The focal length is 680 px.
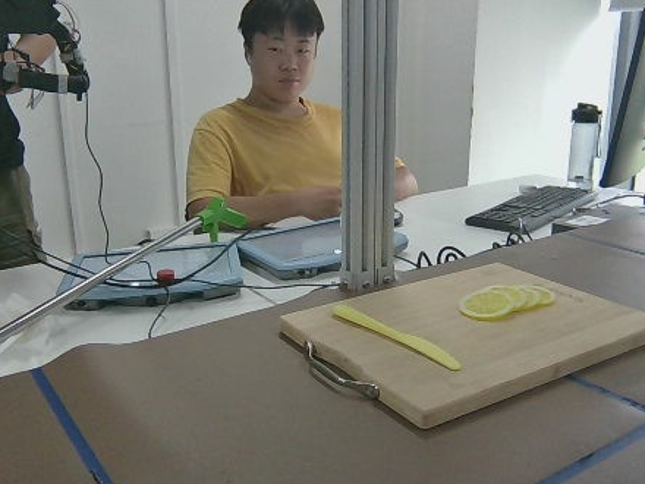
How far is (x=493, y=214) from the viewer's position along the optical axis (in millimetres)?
1539

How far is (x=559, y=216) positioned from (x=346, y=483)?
1197mm

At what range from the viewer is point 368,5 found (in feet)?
2.47

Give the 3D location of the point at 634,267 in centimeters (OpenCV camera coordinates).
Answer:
(41.7, 3.4, 91.8)

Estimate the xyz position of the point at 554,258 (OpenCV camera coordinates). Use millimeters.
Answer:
(325, 24, 958)

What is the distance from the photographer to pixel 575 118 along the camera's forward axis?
181.5 cm

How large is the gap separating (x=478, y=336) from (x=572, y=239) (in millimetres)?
456

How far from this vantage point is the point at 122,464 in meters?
0.51

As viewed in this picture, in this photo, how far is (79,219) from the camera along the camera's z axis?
253.2cm

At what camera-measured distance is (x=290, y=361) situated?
2.172 ft

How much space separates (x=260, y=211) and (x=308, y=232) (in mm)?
169

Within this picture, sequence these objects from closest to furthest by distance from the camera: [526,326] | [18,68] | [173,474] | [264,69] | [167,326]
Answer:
[173,474] → [526,326] → [167,326] → [18,68] → [264,69]

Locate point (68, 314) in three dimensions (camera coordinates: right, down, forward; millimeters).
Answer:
(-392, 112, 1048)

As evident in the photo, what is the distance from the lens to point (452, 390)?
1.860 feet

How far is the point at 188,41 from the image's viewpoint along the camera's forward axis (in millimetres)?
2631

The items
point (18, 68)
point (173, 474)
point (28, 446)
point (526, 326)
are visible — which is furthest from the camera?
point (18, 68)

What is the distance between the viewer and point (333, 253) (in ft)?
4.08

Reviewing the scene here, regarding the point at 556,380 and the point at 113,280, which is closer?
the point at 556,380

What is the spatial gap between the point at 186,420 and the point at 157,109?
2223 mm

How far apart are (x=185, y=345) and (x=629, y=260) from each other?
24.67 inches

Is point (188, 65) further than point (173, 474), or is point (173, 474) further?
point (188, 65)

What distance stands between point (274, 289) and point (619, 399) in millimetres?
643

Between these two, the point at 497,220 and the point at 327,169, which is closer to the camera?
the point at 497,220
